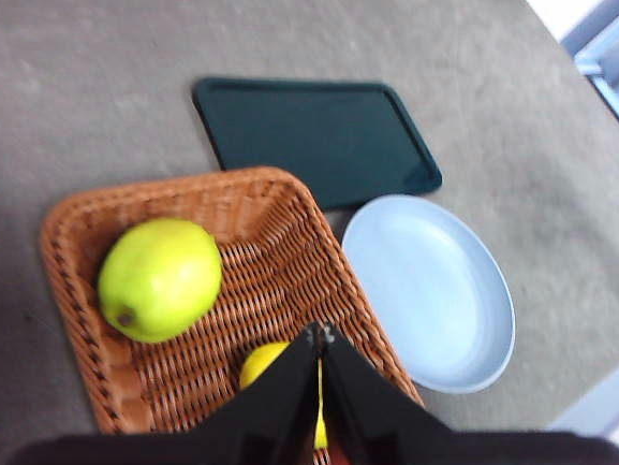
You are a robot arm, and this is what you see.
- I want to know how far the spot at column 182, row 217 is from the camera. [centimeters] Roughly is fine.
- ~37 centimeters
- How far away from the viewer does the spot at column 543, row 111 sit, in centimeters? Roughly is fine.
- ~80 centimeters
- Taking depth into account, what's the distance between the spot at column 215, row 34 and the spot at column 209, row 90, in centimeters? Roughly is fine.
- ~9 centimeters
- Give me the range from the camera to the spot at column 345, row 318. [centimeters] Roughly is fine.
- ~37 centimeters
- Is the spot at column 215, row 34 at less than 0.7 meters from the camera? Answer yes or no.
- yes
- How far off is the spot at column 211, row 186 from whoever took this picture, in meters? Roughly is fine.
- ~0.36 meters
